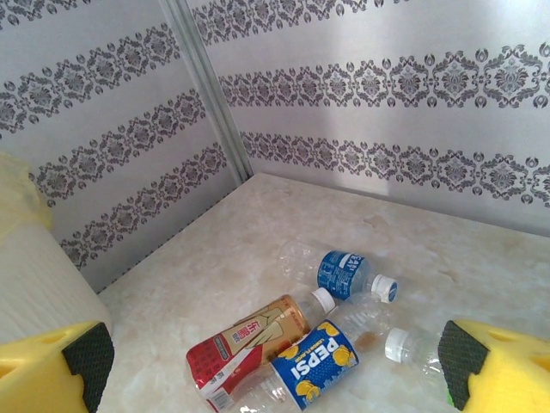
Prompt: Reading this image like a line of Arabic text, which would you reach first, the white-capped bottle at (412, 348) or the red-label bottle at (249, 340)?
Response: the white-capped bottle

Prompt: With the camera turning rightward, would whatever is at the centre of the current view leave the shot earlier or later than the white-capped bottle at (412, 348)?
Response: earlier

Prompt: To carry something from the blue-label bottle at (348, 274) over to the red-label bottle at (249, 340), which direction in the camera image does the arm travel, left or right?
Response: left

